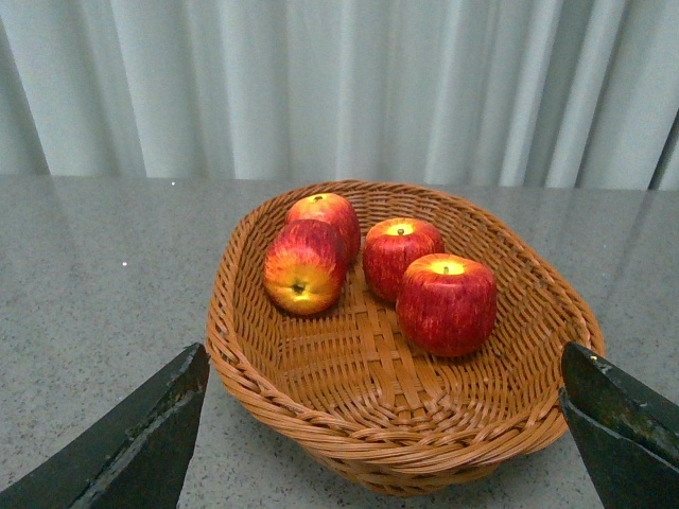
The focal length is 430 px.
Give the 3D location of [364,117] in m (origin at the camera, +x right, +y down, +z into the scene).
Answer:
(0.038, -0.218, 0.641)

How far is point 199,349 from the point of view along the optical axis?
0.095 m

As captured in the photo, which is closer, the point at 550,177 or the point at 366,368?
the point at 366,368

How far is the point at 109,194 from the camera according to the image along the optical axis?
0.608 meters

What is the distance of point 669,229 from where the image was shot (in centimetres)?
53.4

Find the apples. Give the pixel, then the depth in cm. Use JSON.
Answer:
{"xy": [446, 303], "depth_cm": 27.4}

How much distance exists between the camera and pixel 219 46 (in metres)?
0.593

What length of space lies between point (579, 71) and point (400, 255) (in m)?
0.489

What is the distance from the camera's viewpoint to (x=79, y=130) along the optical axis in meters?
0.651

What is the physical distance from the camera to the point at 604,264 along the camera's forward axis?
1.488 ft

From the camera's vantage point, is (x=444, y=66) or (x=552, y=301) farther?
(x=444, y=66)

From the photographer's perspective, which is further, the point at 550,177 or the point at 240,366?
the point at 550,177

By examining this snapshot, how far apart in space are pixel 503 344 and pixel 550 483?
9.7 centimetres

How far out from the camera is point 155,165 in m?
0.661

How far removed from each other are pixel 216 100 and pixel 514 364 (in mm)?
561

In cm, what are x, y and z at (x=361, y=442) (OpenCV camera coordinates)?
(0.9, 7.6, 17.5)

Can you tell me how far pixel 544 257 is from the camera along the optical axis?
1.533ft

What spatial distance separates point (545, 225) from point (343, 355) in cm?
37.2
